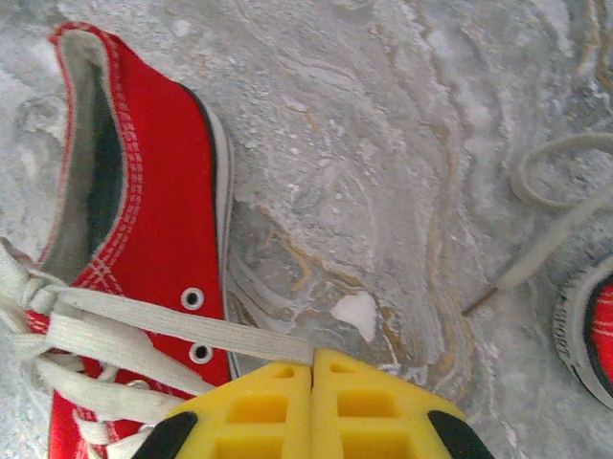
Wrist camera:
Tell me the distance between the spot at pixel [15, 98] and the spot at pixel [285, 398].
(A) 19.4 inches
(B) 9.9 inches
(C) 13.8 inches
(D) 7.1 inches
(B) 9.9 inches
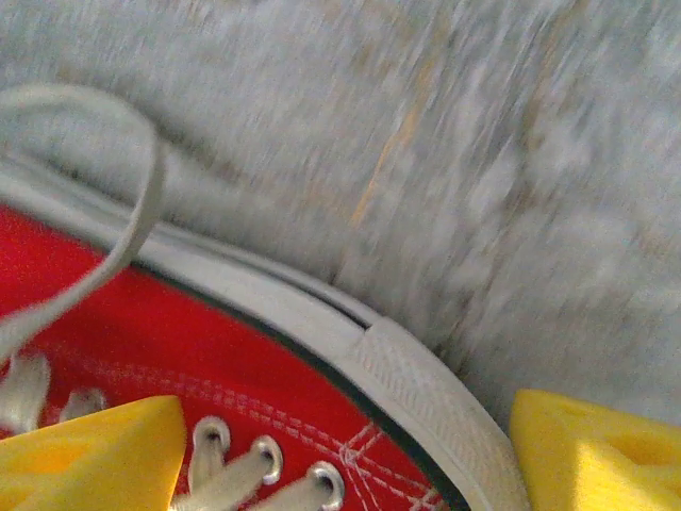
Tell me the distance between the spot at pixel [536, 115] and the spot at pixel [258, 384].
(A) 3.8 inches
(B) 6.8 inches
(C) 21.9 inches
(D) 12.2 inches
(A) 3.8 inches
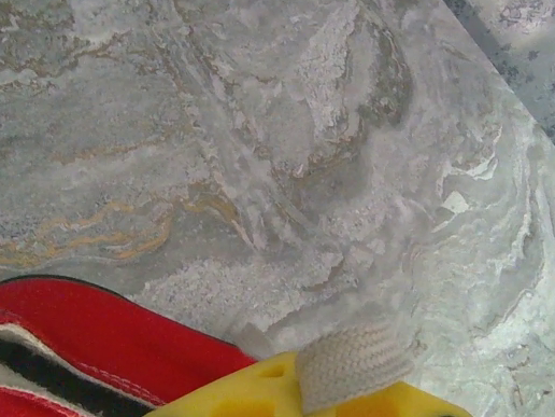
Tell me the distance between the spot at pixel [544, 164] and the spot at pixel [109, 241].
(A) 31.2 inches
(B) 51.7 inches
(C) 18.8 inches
(C) 18.8 inches
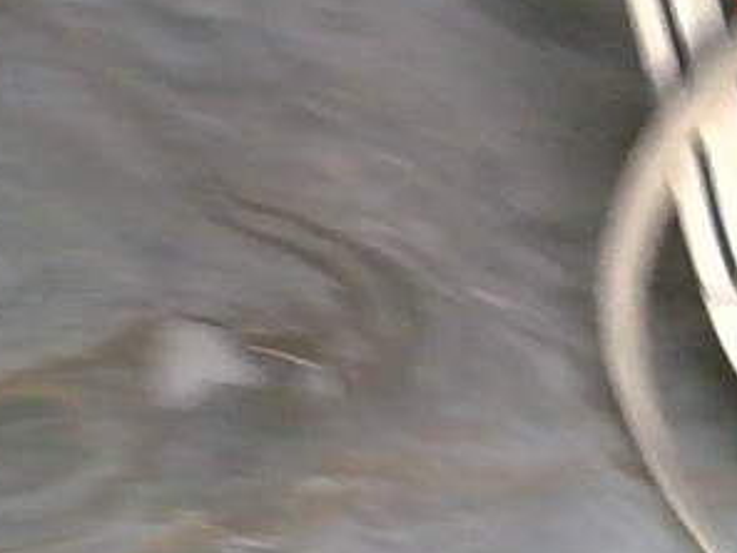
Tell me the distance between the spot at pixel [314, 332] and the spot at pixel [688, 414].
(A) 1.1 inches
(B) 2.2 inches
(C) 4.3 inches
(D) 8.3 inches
(C) 4.3 inches
